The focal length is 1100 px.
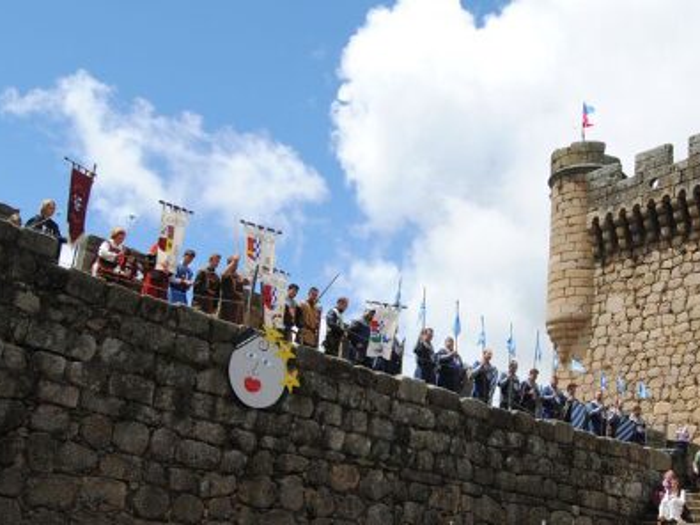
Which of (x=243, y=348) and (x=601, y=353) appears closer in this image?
(x=243, y=348)

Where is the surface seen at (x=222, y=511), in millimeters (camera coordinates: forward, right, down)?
(9661, -1106, 2167)

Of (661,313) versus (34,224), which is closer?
(34,224)

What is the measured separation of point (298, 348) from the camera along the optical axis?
10.5 metres

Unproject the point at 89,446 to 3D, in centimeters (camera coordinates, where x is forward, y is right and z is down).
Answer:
(880, -204, 144)

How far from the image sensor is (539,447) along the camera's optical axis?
42.9ft

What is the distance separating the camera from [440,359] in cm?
1256

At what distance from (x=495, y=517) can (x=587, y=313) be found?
9.61m

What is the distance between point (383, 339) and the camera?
38.5 feet

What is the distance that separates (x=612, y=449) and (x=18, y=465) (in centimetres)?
829

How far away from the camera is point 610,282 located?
69.2 ft

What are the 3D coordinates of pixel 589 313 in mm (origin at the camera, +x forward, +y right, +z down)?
(21199, 4666, 987)

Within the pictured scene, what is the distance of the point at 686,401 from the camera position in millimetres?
18830

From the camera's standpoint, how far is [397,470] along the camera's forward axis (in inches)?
444

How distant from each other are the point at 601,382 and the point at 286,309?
11.0m

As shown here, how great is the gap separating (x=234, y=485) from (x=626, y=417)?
7.06 m

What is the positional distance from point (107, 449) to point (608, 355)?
1350 cm

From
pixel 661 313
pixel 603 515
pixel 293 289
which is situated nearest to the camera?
pixel 293 289

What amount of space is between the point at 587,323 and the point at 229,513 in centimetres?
1282

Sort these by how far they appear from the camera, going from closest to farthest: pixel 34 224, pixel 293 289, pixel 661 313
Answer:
pixel 34 224 → pixel 293 289 → pixel 661 313

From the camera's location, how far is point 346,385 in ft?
35.7

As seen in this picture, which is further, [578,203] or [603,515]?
[578,203]

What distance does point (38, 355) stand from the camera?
8.57m
